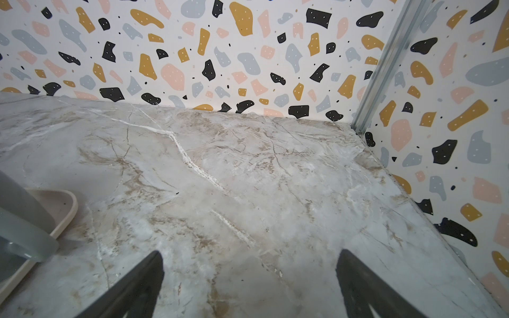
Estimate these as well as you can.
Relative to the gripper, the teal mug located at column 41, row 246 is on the left.
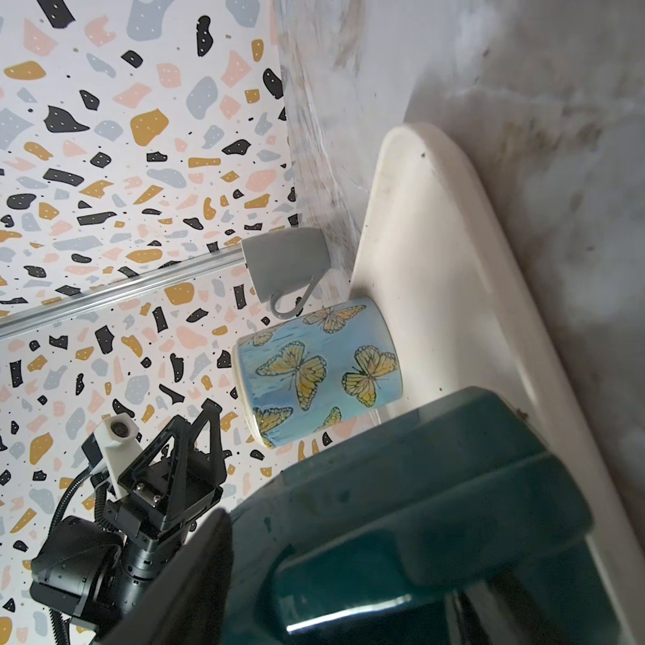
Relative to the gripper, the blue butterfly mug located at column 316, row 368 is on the left.
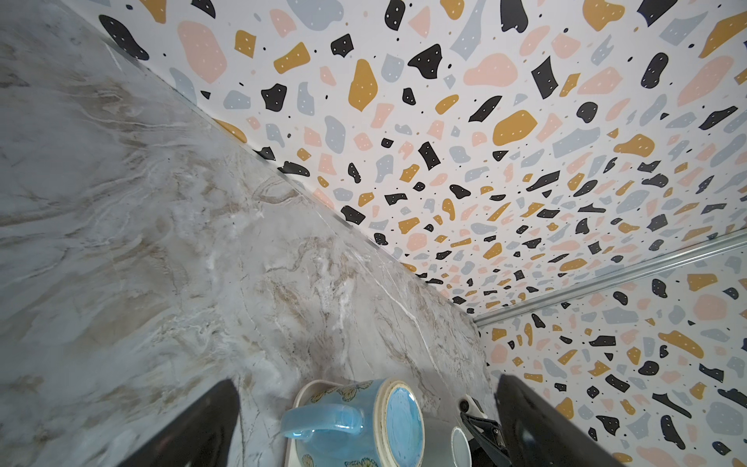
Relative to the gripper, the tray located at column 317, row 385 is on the left.
